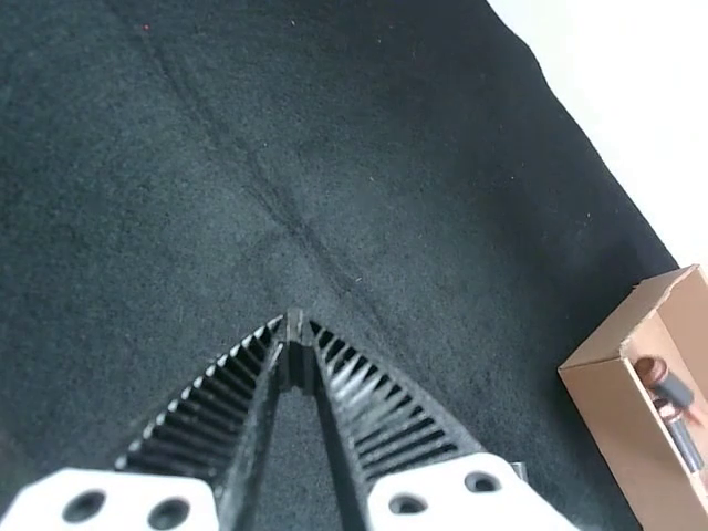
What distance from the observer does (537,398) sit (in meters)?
0.356

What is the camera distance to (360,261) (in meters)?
0.318

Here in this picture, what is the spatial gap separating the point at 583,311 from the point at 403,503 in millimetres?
393

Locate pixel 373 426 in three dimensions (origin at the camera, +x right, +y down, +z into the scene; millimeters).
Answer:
(3, 30, 92)

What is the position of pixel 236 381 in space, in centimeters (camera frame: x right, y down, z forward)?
(-2.4, 2.4, 10.1)

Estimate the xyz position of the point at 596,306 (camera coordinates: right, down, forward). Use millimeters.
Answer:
(210, 37, 438)

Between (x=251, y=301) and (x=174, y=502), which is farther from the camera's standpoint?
(x=251, y=301)

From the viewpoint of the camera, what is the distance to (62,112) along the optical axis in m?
0.259

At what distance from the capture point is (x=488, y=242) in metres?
0.389

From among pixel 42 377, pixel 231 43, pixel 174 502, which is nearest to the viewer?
pixel 174 502

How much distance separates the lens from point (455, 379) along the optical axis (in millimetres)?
324

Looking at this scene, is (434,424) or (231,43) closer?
(434,424)

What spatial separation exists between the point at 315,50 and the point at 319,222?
146 mm

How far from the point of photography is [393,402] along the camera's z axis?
97 millimetres

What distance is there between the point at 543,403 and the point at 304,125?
258 mm

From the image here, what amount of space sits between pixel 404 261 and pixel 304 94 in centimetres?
13.6

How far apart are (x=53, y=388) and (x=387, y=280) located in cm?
19.0

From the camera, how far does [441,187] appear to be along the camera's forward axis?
38.7 cm

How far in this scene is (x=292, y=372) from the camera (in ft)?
0.394

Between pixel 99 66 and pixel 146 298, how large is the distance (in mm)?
136

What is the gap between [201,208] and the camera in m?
0.279

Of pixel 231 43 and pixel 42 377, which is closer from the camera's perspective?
pixel 42 377

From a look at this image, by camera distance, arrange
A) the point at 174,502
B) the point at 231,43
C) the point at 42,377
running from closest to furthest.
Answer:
the point at 174,502, the point at 42,377, the point at 231,43
